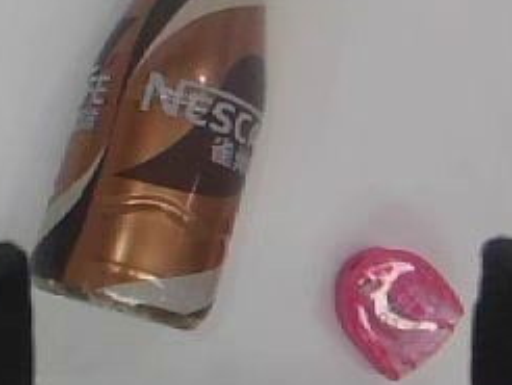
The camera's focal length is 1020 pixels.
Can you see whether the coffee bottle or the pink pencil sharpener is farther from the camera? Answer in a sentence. Between the coffee bottle and the pink pencil sharpener, the object deeper in the scene is the pink pencil sharpener.
